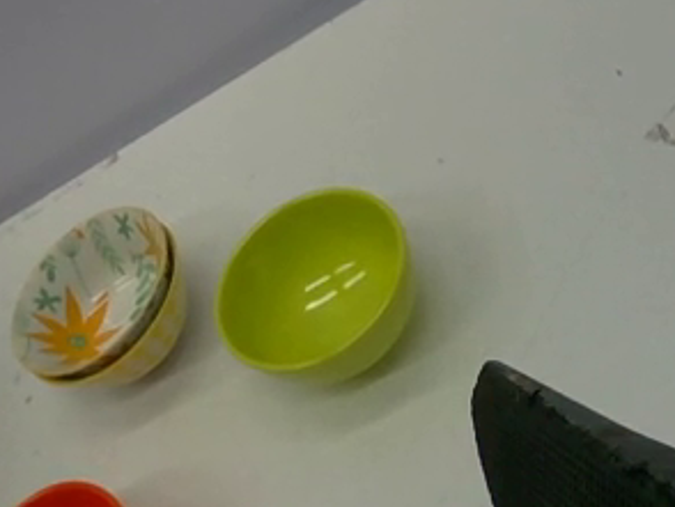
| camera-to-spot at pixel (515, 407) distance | 14cm. |
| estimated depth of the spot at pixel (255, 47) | 72cm. |
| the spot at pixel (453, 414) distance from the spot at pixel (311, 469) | 8cm. |
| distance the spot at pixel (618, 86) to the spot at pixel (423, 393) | 21cm. |
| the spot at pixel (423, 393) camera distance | 47cm. |
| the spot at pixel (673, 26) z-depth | 53cm. |
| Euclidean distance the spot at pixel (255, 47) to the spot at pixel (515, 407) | 62cm. |
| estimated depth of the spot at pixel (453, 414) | 45cm. |
